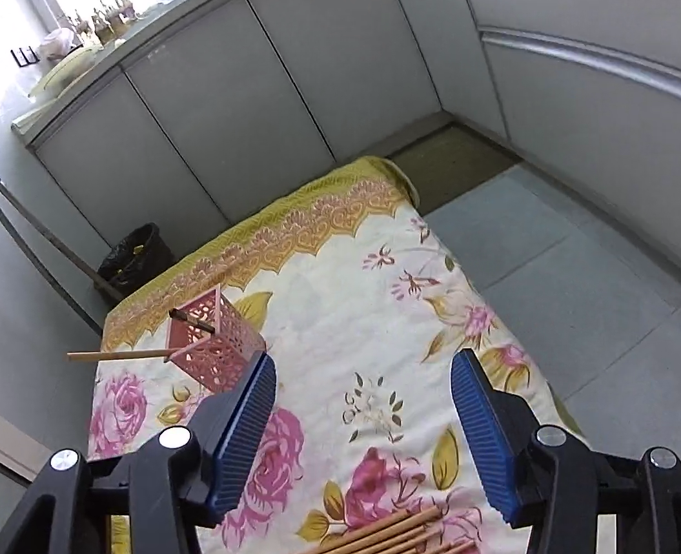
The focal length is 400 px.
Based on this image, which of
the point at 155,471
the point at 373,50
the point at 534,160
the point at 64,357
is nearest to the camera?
the point at 155,471

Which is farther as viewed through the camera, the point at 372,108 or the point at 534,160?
the point at 372,108

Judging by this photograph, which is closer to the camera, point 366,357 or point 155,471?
point 155,471

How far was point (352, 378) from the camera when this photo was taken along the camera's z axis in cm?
39.2

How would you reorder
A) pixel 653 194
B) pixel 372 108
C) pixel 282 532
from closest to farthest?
pixel 282 532 < pixel 653 194 < pixel 372 108

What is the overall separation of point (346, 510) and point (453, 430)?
4.46 inches

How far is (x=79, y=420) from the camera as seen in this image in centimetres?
72.1

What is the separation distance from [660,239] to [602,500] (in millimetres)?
711

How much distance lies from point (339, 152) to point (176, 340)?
0.969 m

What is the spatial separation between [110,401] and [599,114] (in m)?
0.932

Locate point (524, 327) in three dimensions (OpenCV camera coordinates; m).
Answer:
(0.337, 0.096, 0.675)

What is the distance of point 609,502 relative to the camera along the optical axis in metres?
0.059

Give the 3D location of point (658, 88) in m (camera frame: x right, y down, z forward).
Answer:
(0.436, -0.258, 0.372)

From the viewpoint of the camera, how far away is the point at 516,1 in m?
0.545

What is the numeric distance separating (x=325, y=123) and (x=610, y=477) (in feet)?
4.017

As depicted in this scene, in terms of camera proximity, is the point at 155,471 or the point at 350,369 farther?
the point at 350,369

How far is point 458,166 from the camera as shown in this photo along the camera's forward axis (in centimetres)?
111.0

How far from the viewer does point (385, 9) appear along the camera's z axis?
984 millimetres

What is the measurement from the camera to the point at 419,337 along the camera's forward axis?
0.386 meters

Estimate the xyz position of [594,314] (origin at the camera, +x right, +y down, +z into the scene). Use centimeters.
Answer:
(45.8, 7.2, 61.5)

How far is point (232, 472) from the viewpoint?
0.079 metres

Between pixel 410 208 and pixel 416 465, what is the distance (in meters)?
0.351

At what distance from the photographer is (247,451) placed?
0.091 meters
